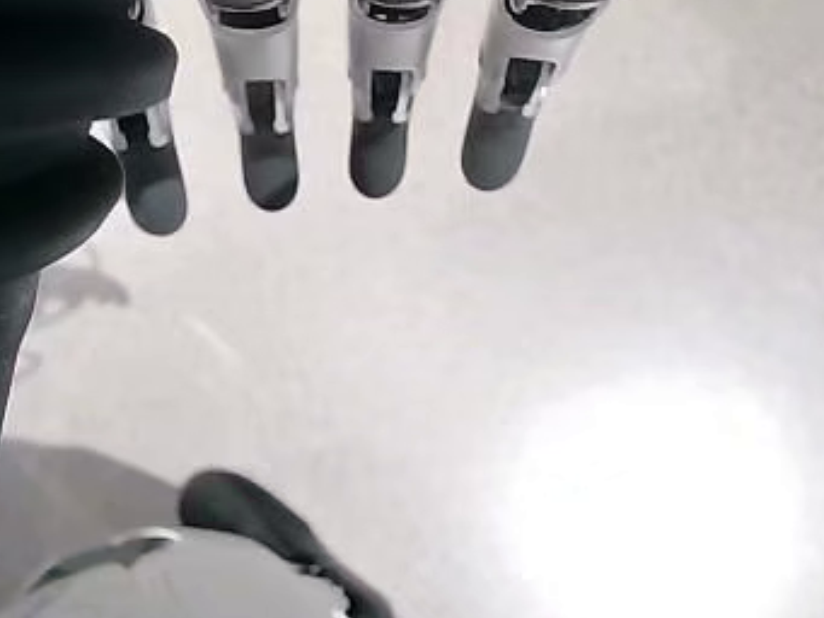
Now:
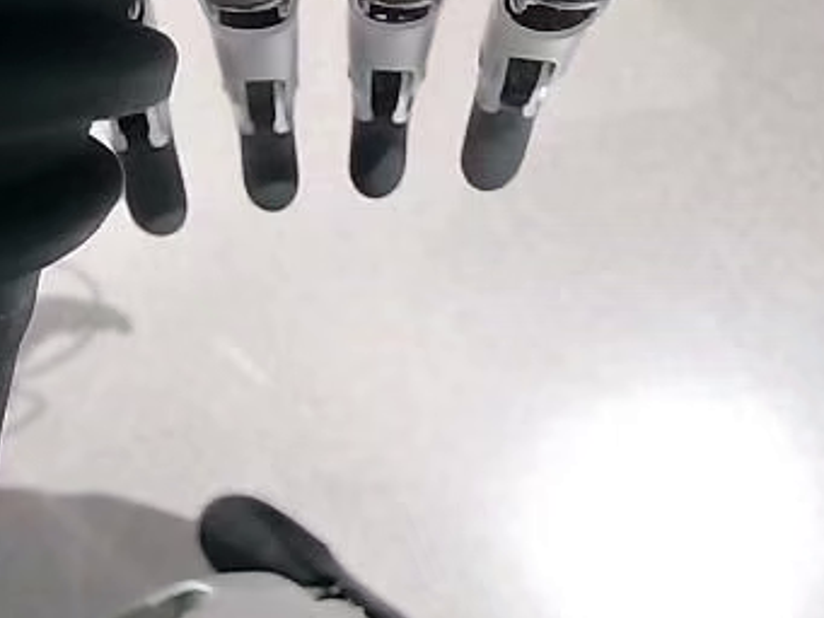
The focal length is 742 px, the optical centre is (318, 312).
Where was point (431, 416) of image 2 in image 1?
[420, 398]
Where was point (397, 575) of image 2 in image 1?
[377, 556]
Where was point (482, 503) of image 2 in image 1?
[467, 487]
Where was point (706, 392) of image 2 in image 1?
[699, 385]
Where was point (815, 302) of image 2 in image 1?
[815, 299]
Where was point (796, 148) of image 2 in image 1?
[805, 141]
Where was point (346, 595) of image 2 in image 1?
[326, 574]
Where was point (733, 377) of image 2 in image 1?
[727, 372]
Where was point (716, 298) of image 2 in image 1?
[715, 290]
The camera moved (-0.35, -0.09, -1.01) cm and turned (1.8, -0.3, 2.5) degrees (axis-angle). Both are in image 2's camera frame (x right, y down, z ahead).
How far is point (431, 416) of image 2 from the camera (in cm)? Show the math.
Match in image 1: (420, 398)
Lens distortion: small
Without the rotation = (420, 398) rotated by (-1.8, 0.3, -2.5) degrees = (429, 417)
Disparity in x = 429 − 431 = -2 px, too small to triangulate
Depth by eye ≈ 55.3 cm
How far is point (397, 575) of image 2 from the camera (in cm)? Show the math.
Match in image 1: (377, 556)
Lens distortion: small
Without the rotation = (377, 556) rotated by (-1.8, 0.3, -2.5) degrees = (393, 579)
Disparity in x = 393 − 397 = -4 px, too small to triangulate
Depth by eye ≈ 53.0 cm
